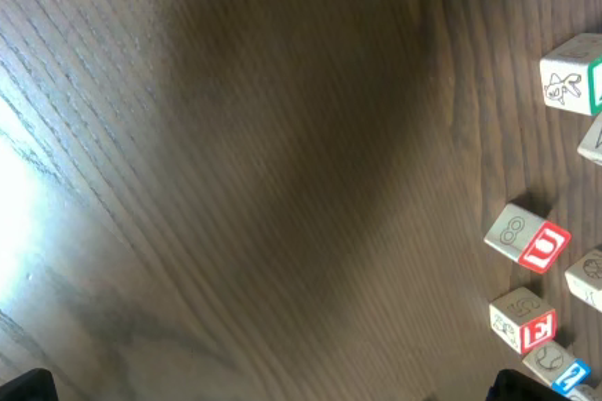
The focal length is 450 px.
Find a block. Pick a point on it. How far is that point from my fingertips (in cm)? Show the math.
Where the fingertips would meet: at (264, 396), depth ≈ 9.5 cm
Block: at (588, 69), depth ≈ 22.7 cm
Forward = object depth − fingertip depth = 22.7 − 9.5 = 13.2 cm
Right of the fingertips ≈ 16.5 cm
Down from the fingertips ≈ -12.0 cm
Straight-line distance = √(forward² + right² + down²) = √(13.2² + 16.5² + (-12.0)²) = 24.3 cm
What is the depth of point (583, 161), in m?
0.29
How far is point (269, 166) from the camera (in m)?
0.23
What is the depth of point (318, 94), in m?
0.22
